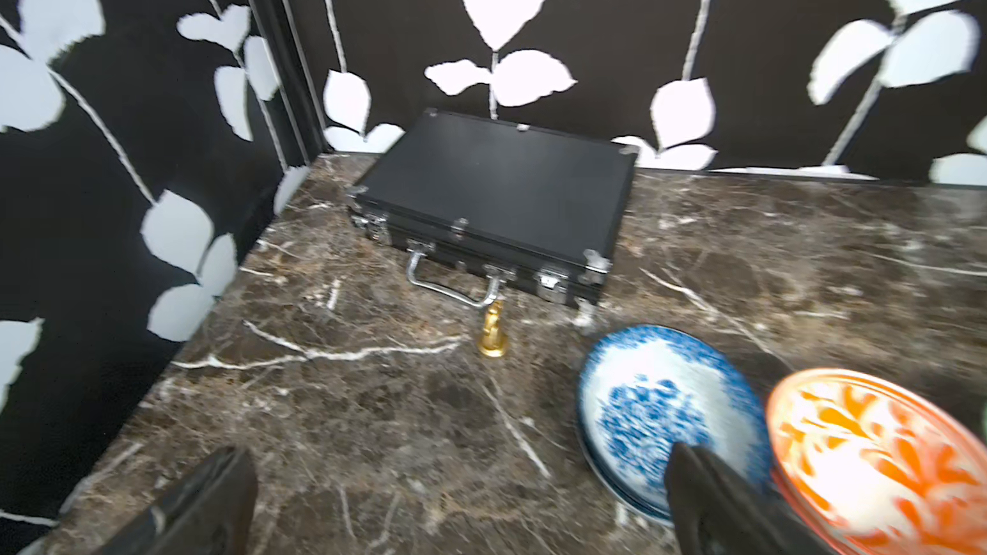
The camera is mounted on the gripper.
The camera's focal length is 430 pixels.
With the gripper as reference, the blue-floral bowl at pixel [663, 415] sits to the right.
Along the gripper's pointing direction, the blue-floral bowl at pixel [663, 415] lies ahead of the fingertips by 16.3 cm.
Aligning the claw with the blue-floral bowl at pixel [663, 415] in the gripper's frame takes 15.4 cm right and 17.8 cm down.
